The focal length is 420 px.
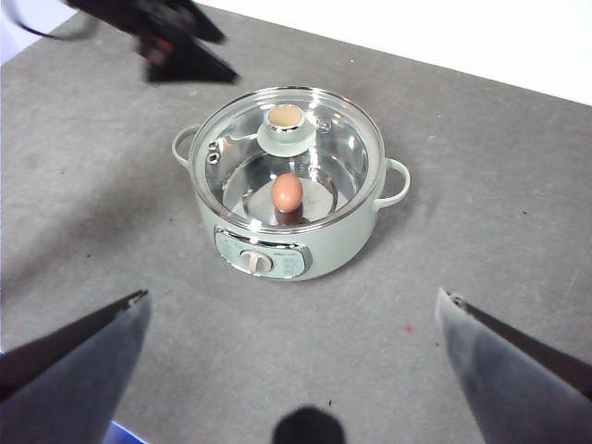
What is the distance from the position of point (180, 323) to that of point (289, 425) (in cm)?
18.6

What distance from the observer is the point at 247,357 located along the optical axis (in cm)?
51.0

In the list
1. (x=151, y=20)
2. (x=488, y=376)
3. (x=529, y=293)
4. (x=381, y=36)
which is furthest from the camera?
(x=381, y=36)

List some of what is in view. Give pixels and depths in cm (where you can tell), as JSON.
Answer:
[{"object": "egg", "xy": [288, 191], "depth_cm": 54.1}, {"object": "closed lid", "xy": [288, 157]}]

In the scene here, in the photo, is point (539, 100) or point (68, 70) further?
point (68, 70)

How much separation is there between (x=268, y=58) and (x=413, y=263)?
1.709 feet

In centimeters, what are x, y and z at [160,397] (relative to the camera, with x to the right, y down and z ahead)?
(-16.6, 20.6, 48.8)

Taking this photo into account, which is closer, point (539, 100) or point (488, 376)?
point (488, 376)

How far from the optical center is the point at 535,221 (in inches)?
23.74

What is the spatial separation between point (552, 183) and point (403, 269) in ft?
0.924

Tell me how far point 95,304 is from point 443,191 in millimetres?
521

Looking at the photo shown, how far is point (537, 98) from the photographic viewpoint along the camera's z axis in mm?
747

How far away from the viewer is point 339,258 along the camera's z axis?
52.4cm

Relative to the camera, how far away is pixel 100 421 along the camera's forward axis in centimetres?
10.2

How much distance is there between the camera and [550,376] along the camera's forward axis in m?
0.086

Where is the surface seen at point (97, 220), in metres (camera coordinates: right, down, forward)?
(-0.311, 0.000, 0.633)

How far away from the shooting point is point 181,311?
1.795 feet

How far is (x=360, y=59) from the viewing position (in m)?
0.834
